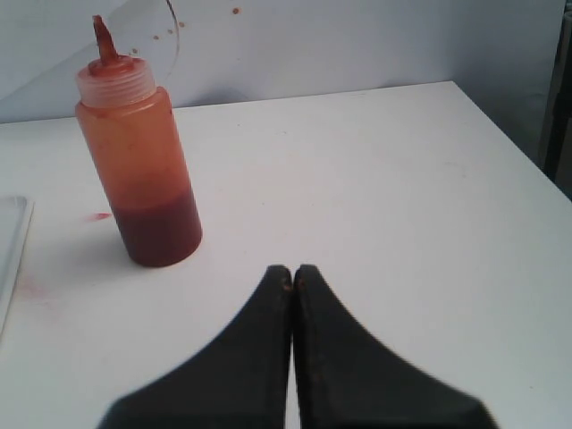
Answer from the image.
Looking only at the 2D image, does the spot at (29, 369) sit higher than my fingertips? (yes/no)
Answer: No.
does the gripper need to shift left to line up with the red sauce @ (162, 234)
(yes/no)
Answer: Yes.
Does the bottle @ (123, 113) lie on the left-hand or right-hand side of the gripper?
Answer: Left.
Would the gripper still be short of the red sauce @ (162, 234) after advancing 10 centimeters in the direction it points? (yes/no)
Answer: Yes.
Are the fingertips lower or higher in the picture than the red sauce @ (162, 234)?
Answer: Lower.
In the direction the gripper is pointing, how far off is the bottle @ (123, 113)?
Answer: 219 millimeters.
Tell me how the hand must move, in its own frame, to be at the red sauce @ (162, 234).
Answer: Left: 105 millimeters; down: 91 millimeters; forward: 246 millimeters.
